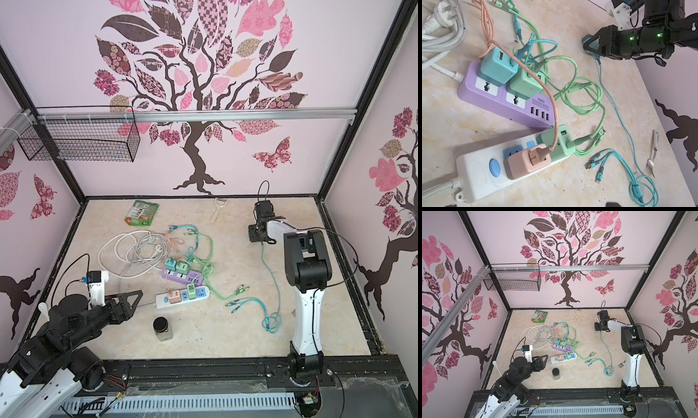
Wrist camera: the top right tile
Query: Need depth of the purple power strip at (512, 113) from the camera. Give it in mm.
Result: 311 millimeters or so.
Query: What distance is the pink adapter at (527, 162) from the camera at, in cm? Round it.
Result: Roughly 23 centimeters.
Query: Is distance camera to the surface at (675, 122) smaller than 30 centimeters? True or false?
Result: false
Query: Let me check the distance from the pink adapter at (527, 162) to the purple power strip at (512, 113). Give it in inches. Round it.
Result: Roughly 4 inches in a straight line.
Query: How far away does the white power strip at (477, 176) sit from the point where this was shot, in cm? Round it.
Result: 23 centimeters or so.
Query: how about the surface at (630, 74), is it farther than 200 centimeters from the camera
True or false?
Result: false
